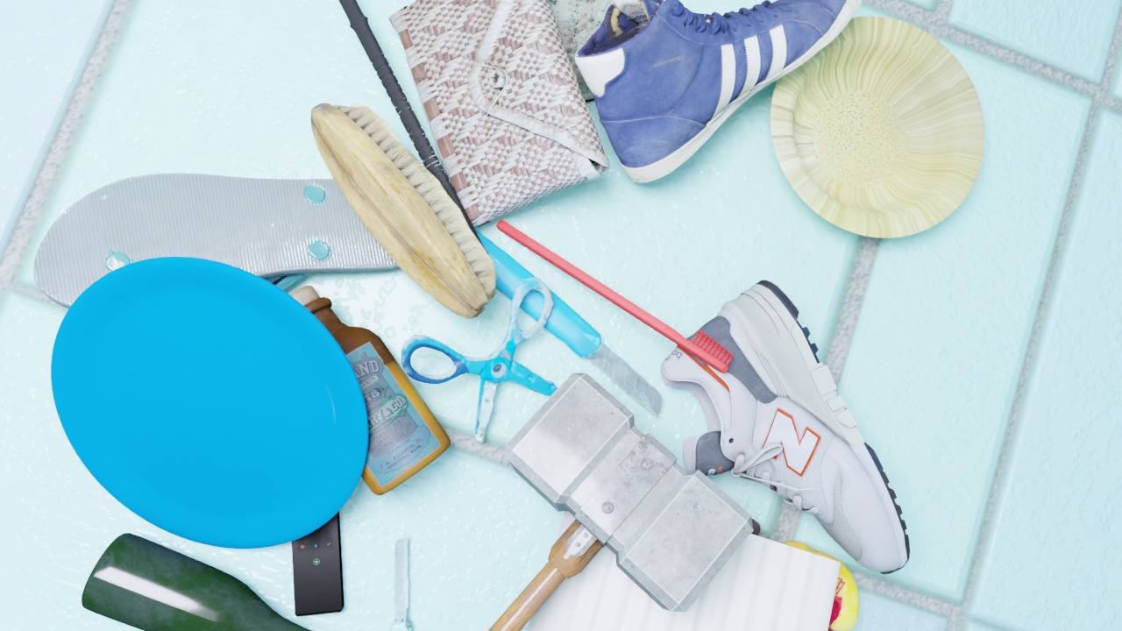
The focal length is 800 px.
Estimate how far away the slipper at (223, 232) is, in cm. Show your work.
Edge pixels: (34, 267), (368, 230)
Physical size across the view ≈ 25.2 cm
Size in the image = √((368 - 34)² + (267 - 230)²) = 336 px
Distance = focal length · physical size / size in the image = 800 · 25.2 / 336 = 60.0 cm
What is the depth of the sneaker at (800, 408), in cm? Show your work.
Edge pixels: (735, 297), (887, 573)
Physical size across the view ≈ 24.4 cm
Size in the image = √((887 - 735)² + (573 - 297)²) = 315 px
Distance = focal length · physical size / size in the image = 800 · 24.4 / 315 = 62.0 cm
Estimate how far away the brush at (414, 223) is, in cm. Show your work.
Edge pixels: (320, 104), (483, 308)
Physical size across the view ≈ 19.1 cm
Size in the image = √((483 - 320)² + (308 - 104)²) = 261 px
Distance = focal length · physical size / size in the image = 800 · 19.1 / 261 = 58.5 cm
